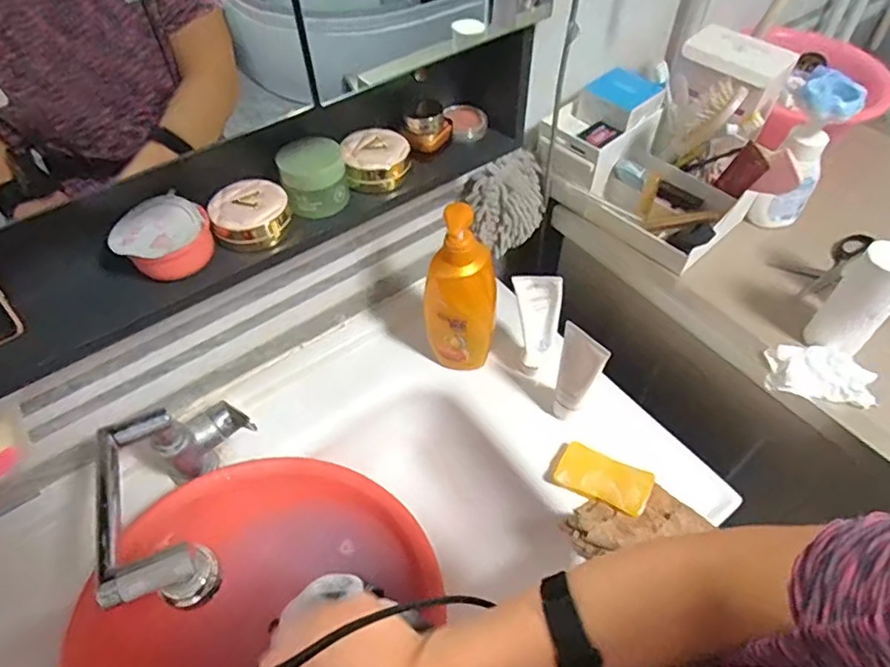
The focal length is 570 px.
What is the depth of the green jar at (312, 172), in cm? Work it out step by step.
Endpoints: (303, 137), (326, 218)
Physical size ≈ 8.1 cm
Size in the image = √((326 - 303)² + (218 - 137)²) = 84 px
Depth = focal length × physical size / size in the image = 570 × 8.1 / 84 = 55.0 cm
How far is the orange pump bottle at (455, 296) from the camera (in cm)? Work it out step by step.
Endpoints: (464, 202), (456, 369)
Physical size ≈ 20.5 cm
Size in the image = √((464 - 456)² + (369 - 202)²) = 167 px
Depth = focal length × physical size / size in the image = 570 × 20.5 / 167 = 70.0 cm
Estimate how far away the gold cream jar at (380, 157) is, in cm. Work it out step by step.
Endpoints: (343, 160), (411, 160)
Physical size ≈ 6.9 cm
Size in the image = 411 - 343 = 68 px
Depth = focal length × physical size / size in the image = 570 × 6.9 / 68 = 57.8 cm
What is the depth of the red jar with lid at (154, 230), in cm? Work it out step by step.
Endpoints: (130, 209), (207, 264)
Physical size ≈ 8.4 cm
Size in the image = √((207 - 130)² + (264 - 209)²) = 95 px
Depth = focal length × physical size / size in the image = 570 × 8.4 / 95 = 50.4 cm
